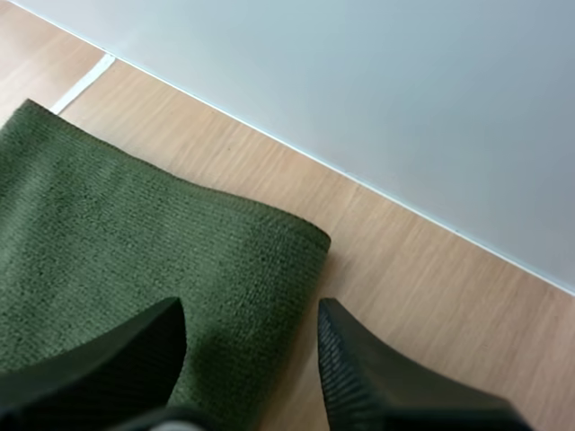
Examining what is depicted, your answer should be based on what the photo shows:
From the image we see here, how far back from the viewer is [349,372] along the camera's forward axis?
7.9 centimetres

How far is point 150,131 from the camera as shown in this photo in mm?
197

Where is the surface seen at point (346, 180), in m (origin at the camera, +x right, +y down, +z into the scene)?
(0.025, -0.017, 0.156)

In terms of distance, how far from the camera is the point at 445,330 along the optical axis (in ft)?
0.403

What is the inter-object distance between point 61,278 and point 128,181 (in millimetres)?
51

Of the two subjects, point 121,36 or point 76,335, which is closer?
point 76,335

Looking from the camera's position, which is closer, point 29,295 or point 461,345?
point 461,345

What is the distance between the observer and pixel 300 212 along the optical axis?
0.155 m

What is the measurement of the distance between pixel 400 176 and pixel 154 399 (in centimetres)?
12.0

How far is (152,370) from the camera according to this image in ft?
0.330

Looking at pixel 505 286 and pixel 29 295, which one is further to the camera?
pixel 29 295

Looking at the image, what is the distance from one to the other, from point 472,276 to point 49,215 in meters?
0.187

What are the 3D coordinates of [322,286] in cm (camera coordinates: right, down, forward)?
(1.3, 2.7, 13.9)

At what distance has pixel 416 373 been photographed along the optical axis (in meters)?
0.071

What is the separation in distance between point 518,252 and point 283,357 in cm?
9.5

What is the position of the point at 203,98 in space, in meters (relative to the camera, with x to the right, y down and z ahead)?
(-0.050, -0.069, 0.198)

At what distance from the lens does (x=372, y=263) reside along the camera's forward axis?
0.139 m

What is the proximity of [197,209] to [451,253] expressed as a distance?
0.105 meters

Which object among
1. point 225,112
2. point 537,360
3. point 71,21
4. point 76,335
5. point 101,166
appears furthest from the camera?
point 71,21

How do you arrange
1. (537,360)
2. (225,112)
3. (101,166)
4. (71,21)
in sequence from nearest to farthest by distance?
(537,360) < (101,166) < (225,112) < (71,21)

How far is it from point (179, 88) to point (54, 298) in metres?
0.132

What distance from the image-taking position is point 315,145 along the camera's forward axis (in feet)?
0.534

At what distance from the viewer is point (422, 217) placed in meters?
0.142
